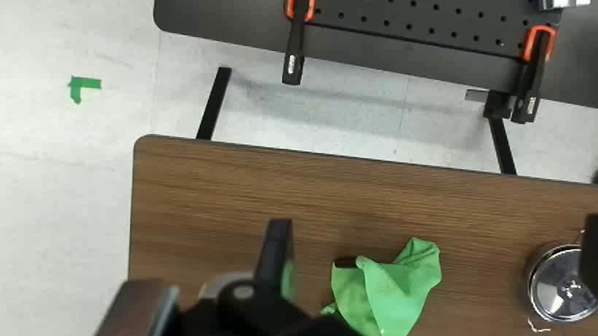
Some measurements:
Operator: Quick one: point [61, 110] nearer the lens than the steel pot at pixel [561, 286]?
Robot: no
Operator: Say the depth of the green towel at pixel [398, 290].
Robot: 0.63 m
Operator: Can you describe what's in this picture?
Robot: Seen from above, a wooden-topped table holds a crumpled green cloth and a round shiny metal object, with a dark perforated surface fitted with black and orange clamps across a gap of pale floor.
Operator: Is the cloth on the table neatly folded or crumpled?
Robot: It's crumpled.
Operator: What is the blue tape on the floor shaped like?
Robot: The tape on the floor is green, not blue, and it's roughly L-shaped.
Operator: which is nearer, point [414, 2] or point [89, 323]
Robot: point [414, 2]
